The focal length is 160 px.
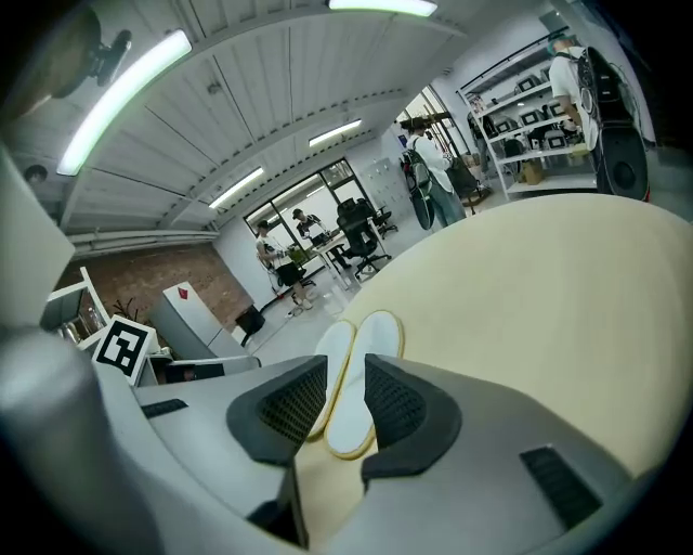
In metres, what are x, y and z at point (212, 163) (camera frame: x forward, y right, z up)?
(1.932, -2.075, 1.758)

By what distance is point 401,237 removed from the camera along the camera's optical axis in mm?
3317

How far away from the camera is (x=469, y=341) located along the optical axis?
20.2 cm

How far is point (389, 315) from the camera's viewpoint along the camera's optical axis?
32.7 cm

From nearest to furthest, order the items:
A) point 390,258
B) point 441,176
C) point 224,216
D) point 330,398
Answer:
1. point 330,398
2. point 441,176
3. point 390,258
4. point 224,216

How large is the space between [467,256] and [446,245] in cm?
11.8

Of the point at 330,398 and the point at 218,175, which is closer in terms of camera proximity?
the point at 330,398

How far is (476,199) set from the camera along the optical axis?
254.8 centimetres

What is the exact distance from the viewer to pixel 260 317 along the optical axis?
3522mm

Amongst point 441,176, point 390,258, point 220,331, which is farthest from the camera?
point 390,258

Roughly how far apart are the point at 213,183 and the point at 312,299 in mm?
2779

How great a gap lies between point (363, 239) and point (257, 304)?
3739 mm

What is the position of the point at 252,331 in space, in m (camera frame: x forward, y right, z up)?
(3.305, -1.995, -1.319)

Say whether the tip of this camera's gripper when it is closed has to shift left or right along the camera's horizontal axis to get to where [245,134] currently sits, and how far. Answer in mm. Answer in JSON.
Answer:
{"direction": "left", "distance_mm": 1477}

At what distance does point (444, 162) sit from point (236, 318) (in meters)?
4.406

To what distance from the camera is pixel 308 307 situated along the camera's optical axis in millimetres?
2901

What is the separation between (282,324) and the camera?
2892 mm

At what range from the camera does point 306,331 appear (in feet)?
7.206

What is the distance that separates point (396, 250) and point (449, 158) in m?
1.709

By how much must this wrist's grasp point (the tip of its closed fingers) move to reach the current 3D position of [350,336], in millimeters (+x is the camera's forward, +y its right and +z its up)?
(245, 26, -90)

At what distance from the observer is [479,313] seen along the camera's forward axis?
9.00 inches

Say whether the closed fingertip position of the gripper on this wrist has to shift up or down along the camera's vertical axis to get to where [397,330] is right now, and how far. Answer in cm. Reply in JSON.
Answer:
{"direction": "down", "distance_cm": 5.4}

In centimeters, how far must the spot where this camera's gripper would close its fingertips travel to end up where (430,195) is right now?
191.7

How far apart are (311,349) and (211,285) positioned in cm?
291.9

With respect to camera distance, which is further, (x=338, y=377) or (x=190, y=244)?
(x=190, y=244)

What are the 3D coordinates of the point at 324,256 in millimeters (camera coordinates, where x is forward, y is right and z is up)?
(2410, -260, 238)
